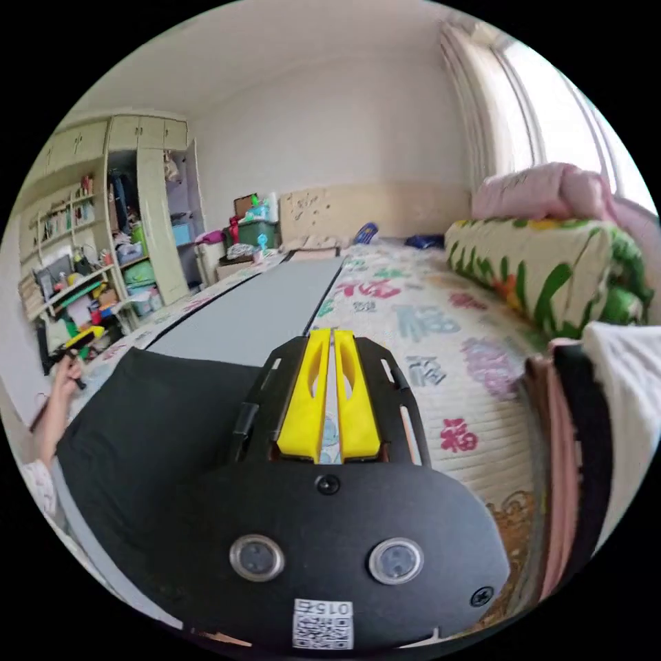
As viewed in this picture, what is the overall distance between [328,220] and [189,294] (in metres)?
2.54

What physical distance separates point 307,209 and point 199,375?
2486mm

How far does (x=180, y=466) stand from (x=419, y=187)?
2813 millimetres

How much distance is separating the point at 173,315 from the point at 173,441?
0.86 metres

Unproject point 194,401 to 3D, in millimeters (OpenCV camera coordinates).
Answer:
(-255, 125, 297)

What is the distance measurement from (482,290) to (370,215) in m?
1.86

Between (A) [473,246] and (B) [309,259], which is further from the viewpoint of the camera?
(B) [309,259]

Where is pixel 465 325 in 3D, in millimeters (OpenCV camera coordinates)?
(375, -25, 464)

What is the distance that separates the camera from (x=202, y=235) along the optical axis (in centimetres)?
217.9

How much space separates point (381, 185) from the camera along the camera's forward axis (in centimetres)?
188.1

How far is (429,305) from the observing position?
58.5 cm

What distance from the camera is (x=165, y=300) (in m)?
2.33

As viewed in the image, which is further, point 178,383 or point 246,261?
point 246,261

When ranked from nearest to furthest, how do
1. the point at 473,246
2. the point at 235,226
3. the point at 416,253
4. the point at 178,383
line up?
the point at 178,383 → the point at 473,246 → the point at 416,253 → the point at 235,226

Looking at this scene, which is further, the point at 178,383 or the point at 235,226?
the point at 235,226

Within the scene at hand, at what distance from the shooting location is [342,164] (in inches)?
72.88

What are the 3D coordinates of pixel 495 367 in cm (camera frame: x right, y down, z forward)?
(34.8, 7.0, 31.7)

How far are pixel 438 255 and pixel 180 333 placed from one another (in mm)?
1788

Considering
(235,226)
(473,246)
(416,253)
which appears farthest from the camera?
(235,226)

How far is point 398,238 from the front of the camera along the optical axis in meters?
2.08

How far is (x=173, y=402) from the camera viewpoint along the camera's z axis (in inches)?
11.46

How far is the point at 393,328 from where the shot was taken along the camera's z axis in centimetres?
48.1

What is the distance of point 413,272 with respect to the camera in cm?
94.4
